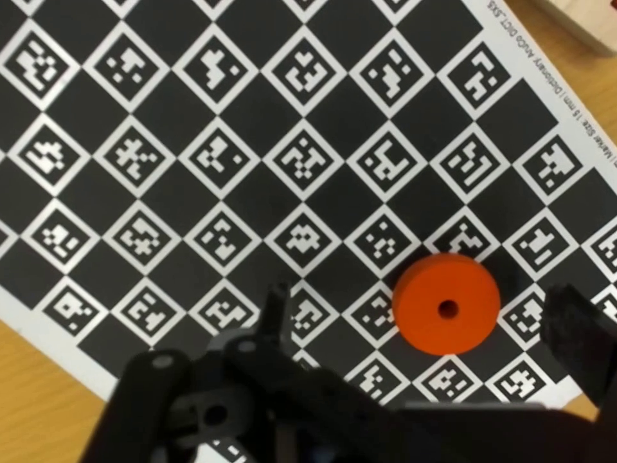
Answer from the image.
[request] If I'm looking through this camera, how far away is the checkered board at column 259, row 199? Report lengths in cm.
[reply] Roughly 16.4 cm.
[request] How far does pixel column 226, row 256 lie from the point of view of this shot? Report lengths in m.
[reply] Looks like 0.170 m.
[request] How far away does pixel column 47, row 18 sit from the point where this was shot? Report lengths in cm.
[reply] Approximately 15.0 cm.
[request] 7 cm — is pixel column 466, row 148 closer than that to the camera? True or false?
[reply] false
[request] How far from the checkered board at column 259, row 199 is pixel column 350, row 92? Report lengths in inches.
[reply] ~1.8 in
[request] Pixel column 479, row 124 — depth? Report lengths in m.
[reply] Pixel column 479, row 124 sits about 0.154 m away.
